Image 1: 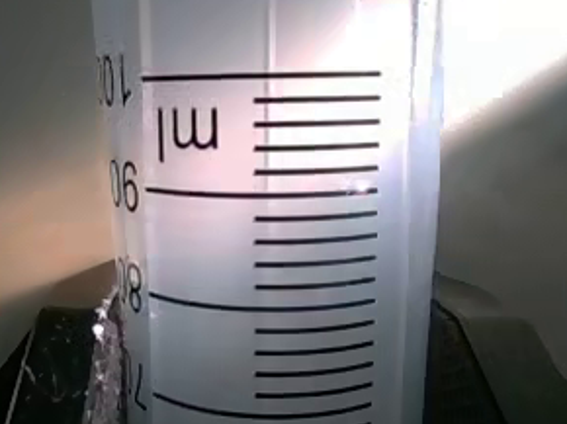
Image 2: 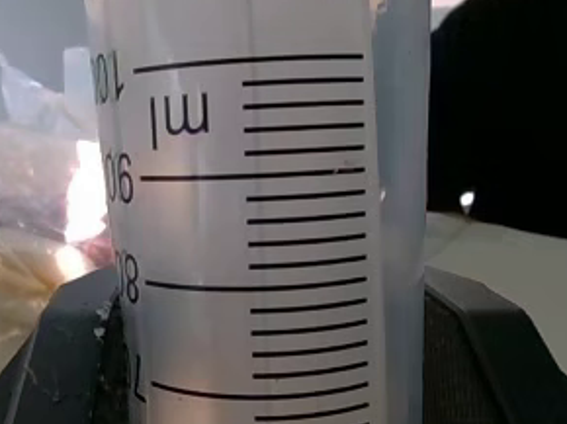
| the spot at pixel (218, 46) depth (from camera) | 0.072 meters |
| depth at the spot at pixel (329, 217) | 0.075 meters |
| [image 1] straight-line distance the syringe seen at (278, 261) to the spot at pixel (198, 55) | 0.019 meters |
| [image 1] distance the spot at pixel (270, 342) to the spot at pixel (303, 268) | 0.007 meters |
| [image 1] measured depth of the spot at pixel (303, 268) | 0.070 meters |
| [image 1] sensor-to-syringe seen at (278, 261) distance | 0.069 meters |
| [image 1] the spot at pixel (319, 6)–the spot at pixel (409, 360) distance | 0.034 meters |
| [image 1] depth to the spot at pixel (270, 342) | 0.071 meters |
